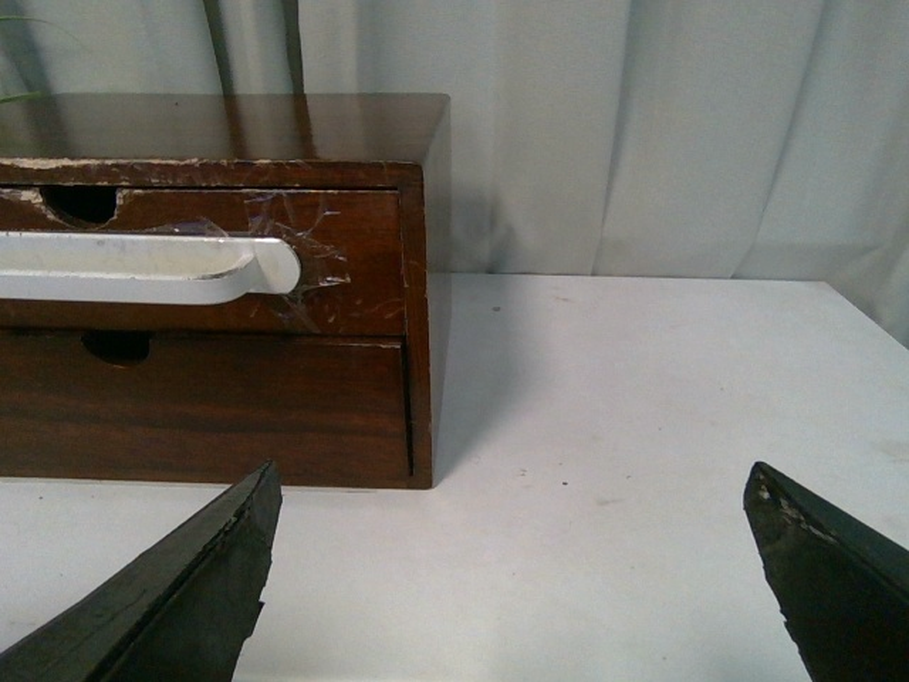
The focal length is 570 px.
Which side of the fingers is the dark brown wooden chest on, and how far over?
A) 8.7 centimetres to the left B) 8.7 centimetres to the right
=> A)
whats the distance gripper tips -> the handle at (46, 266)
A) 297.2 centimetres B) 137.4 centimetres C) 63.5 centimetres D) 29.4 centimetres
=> D)
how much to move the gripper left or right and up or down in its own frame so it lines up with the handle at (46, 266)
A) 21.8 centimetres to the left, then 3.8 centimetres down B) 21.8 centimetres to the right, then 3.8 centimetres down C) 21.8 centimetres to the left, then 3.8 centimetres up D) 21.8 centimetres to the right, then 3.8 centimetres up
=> A)
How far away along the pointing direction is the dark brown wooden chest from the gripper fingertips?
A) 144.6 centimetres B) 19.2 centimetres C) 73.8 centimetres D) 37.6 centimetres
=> B)
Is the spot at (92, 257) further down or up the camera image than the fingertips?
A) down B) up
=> B)
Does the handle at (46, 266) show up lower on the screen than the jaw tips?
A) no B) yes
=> A)
